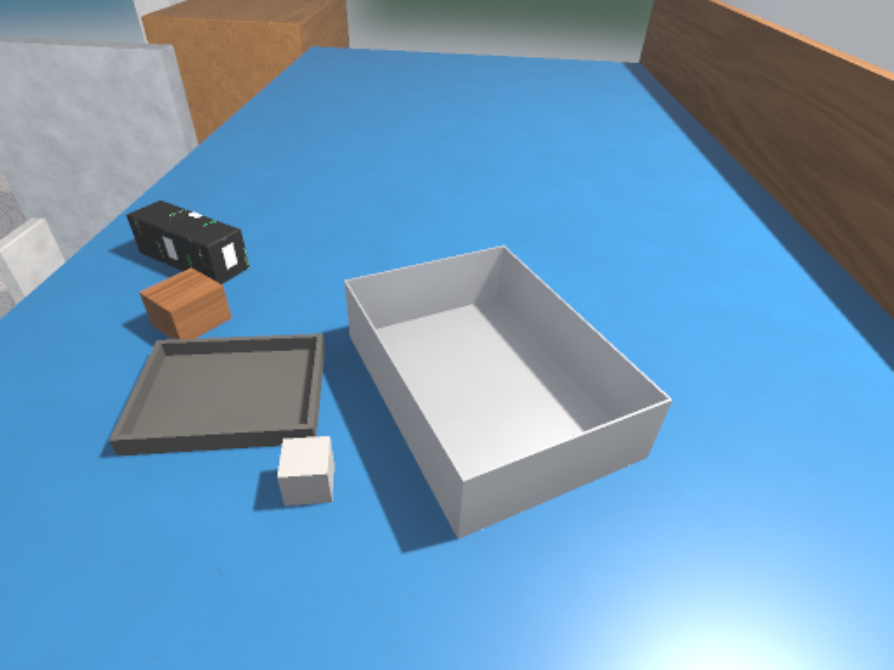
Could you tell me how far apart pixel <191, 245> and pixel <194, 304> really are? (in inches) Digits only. 3.5
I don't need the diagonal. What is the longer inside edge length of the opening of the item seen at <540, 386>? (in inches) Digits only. 8.1
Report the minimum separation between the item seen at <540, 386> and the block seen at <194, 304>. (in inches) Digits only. 4.3
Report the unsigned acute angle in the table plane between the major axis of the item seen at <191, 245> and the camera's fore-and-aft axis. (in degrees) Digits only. 62
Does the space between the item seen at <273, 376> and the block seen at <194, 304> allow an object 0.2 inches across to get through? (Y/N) Y
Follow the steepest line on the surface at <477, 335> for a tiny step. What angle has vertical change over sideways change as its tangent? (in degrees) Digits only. 0
